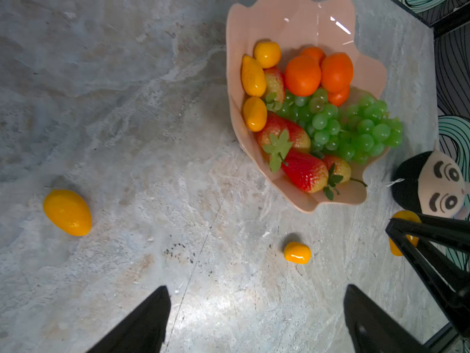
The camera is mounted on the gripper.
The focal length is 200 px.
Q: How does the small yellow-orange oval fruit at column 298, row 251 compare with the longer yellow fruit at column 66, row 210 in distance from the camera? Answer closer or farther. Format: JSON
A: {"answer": "farther"}
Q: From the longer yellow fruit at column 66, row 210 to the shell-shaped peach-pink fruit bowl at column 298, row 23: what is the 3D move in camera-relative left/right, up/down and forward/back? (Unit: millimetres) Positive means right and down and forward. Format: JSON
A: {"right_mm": 197, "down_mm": -204, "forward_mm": 96}
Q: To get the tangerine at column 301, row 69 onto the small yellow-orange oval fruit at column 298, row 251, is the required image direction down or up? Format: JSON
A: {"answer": "down"}
